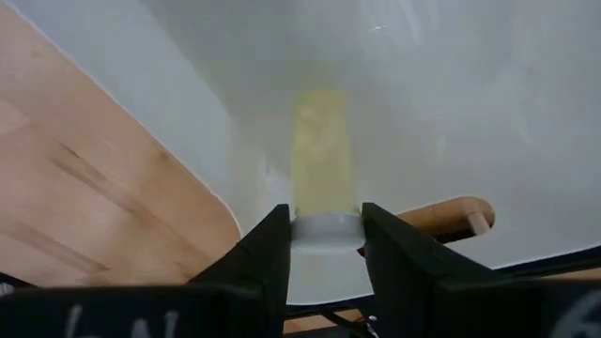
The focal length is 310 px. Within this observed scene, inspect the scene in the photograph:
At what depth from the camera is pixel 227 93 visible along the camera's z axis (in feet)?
0.472

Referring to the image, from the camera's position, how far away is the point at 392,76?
13.9 cm

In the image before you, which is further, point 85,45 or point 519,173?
point 519,173

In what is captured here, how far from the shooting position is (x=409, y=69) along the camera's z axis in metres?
0.137

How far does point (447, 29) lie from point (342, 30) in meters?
0.043

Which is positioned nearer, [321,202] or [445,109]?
[321,202]

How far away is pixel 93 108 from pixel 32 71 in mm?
26

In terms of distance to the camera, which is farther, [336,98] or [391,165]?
[391,165]

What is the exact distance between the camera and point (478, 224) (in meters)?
0.222

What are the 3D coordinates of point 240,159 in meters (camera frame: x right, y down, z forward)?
(-0.034, -0.005, 0.174)

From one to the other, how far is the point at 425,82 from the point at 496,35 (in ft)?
0.104

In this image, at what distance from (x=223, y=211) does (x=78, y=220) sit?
105 mm

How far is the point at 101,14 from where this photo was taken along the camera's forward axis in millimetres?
118

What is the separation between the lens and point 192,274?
27.6 centimetres

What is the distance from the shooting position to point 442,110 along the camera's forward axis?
0.498 feet

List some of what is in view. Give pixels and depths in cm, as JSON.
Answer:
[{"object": "pale yellow medicine bottle", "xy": [324, 149], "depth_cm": 11.3}]

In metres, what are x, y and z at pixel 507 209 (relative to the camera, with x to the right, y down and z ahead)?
(0.144, 0.029, 0.211)

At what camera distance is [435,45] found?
0.129 m
